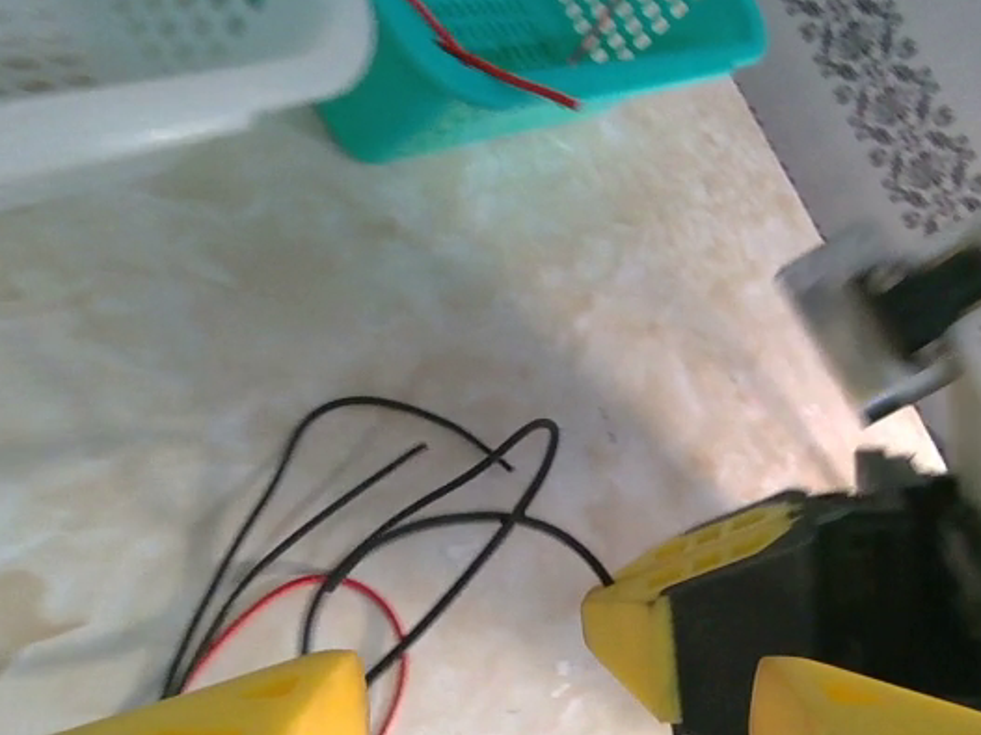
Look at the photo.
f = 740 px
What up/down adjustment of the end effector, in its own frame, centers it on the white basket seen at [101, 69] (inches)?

2.9 in up

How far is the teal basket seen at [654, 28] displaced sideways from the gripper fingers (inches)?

2.2 in to the right

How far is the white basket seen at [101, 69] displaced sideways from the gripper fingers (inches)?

6.9 in to the left

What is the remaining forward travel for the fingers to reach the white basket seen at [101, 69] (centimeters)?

23.5 cm

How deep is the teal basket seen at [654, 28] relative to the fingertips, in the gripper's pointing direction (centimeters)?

41.9 cm

